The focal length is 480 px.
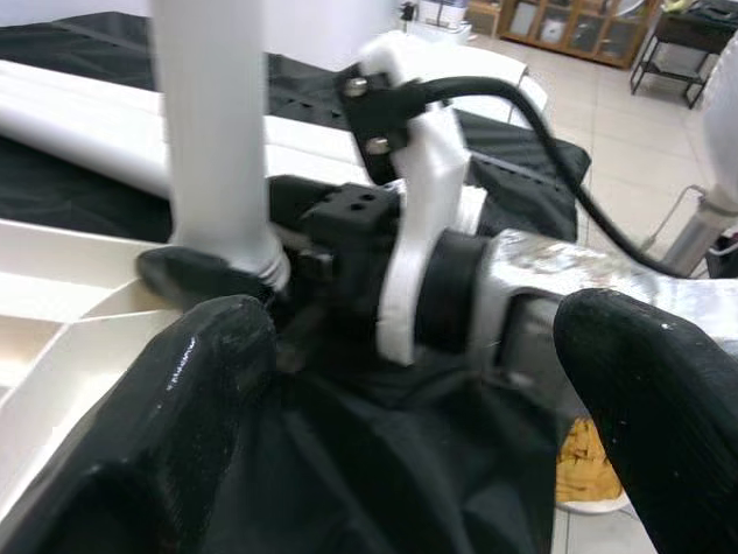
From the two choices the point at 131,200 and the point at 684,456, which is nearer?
the point at 684,456

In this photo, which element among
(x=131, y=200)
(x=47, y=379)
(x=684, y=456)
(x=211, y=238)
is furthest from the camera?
(x=131, y=200)

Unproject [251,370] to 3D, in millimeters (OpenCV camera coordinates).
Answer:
(-22, 17, 88)

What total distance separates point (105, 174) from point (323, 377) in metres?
0.194

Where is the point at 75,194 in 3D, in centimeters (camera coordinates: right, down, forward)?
(-16.6, -4.7, 26.7)

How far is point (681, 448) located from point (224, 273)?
159 millimetres

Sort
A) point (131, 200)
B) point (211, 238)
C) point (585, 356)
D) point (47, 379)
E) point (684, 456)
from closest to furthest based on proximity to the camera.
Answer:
point (684, 456) < point (585, 356) < point (47, 379) < point (211, 238) < point (131, 200)

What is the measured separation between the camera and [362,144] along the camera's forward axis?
6.57 inches

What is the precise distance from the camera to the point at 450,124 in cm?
16.5

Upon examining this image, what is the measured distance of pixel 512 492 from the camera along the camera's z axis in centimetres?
17.2

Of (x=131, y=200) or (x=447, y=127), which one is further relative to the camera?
(x=131, y=200)

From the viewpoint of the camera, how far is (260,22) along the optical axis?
16.5 cm

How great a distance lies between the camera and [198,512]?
67mm

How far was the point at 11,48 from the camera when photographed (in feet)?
1.359

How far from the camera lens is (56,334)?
158 mm

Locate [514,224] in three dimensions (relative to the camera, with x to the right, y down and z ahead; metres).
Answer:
(0.102, -0.037, 0.329)

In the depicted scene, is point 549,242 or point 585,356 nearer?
point 585,356

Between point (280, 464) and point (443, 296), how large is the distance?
0.083m

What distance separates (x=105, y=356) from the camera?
16.5 centimetres

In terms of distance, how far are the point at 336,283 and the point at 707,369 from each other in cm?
13.5

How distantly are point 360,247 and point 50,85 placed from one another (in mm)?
292

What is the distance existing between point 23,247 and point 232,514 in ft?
0.459

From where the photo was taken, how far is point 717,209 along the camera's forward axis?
23.55 inches
